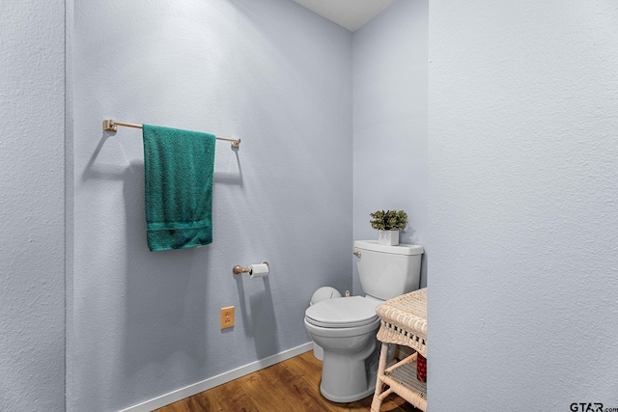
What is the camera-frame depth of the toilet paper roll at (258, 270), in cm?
170.6
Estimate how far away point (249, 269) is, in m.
1.715
